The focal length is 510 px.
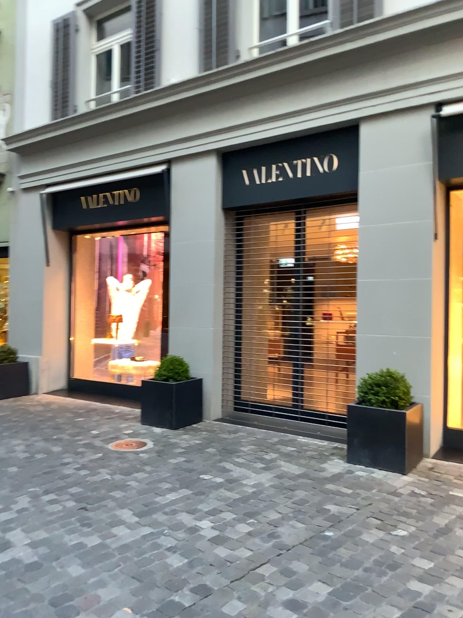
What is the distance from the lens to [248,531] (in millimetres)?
3018

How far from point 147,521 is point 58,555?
59 centimetres

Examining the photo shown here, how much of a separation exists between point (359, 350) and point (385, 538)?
2.26 m

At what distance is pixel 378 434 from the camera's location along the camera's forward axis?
423 centimetres

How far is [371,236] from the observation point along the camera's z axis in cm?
488

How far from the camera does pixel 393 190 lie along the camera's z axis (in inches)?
188

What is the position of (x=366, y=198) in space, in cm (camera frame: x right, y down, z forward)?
(130, -100, 491)

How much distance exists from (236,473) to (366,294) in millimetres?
2065

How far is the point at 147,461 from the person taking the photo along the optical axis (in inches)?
173

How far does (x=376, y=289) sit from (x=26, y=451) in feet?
11.7

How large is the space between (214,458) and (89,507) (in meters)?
1.35

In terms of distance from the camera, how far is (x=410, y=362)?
4.68 m

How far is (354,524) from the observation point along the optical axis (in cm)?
312

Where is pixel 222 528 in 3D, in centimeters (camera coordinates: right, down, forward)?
(-5, 134, 305)

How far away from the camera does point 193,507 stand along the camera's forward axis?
133 inches

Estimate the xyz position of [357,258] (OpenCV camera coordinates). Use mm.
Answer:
(1224, -425, 4973)

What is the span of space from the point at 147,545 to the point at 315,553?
0.92 metres

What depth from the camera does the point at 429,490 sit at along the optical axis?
3664 millimetres
